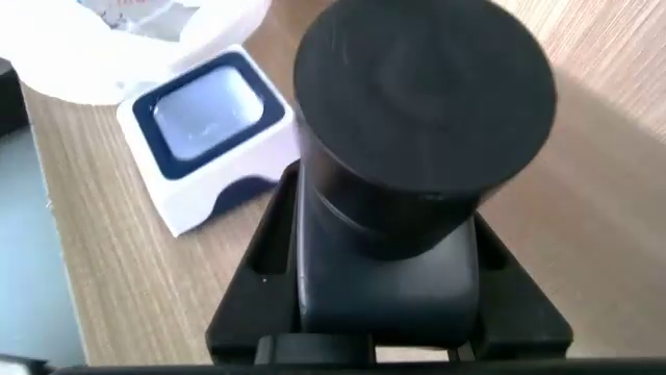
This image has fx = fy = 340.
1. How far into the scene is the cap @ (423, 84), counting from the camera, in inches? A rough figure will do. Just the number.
2
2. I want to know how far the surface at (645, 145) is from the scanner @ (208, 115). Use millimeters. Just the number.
355
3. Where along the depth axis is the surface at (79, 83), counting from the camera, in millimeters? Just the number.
297
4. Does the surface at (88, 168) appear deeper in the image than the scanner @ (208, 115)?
yes
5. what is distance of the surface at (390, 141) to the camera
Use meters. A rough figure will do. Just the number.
0.04
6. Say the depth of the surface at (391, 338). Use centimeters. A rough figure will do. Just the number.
7
